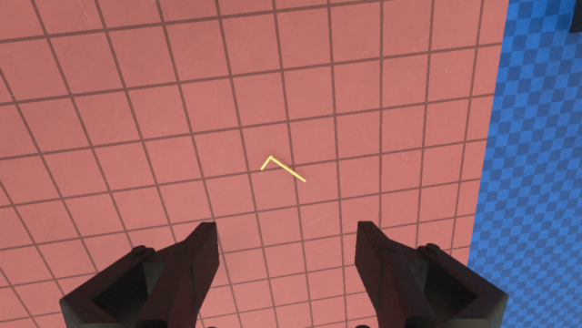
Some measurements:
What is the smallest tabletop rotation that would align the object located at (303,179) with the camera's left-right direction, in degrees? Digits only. 37
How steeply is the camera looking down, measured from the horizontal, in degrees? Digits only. 71
